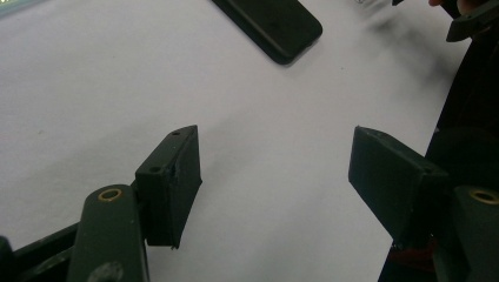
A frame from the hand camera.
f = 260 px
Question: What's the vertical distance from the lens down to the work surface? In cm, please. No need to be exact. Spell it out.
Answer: thirteen centimetres

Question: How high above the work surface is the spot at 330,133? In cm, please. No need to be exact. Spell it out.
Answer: zero centimetres

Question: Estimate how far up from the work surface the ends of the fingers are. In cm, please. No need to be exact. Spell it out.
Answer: five centimetres

